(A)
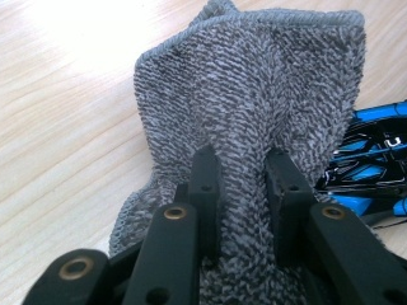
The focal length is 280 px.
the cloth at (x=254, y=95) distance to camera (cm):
8.3
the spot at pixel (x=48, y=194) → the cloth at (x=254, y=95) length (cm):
12.4
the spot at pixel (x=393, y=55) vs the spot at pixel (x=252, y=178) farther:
spot at pixel (x=393, y=55)
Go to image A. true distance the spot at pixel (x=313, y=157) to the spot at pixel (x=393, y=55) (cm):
18.3
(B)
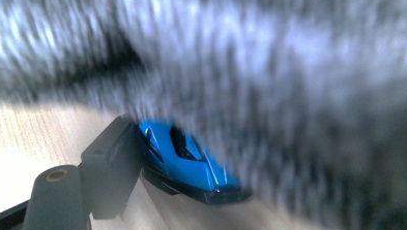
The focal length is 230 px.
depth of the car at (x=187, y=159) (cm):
8.4
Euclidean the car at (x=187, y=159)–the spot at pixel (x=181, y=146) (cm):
0.5
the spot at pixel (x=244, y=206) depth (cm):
9.4
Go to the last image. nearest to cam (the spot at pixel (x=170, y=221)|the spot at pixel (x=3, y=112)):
spot at pixel (x=170, y=221)
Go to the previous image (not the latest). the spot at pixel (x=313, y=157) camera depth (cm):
8.7
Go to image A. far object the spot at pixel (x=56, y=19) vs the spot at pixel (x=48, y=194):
spot at pixel (x=56, y=19)
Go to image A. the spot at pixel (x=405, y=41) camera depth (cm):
21.7
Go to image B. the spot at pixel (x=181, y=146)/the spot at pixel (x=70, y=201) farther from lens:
spot at pixel (x=181, y=146)
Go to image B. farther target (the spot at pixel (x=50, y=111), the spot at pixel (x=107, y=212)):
spot at pixel (x=50, y=111)
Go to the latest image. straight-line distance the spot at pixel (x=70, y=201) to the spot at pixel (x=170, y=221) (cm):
4.6
